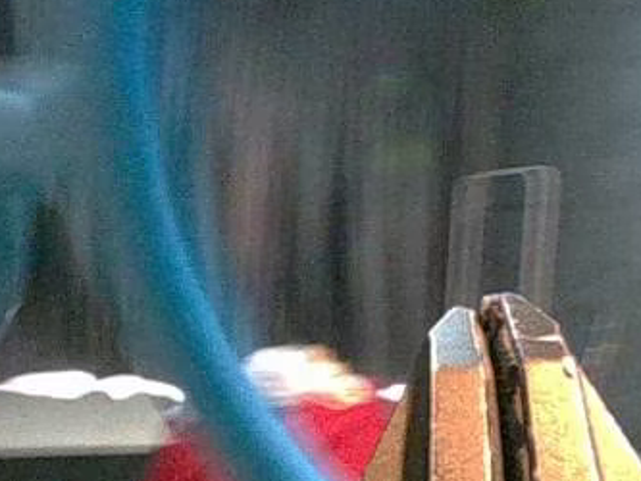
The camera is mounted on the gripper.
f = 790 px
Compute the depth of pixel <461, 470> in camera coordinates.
7.1 centimeters
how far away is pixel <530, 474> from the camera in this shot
7.0 centimeters
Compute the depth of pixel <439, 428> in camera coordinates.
7.5 centimeters
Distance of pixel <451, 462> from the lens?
7.2 centimeters
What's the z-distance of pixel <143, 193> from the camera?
7.3 centimeters
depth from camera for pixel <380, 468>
7.7 centimeters
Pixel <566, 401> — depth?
7.7 centimeters
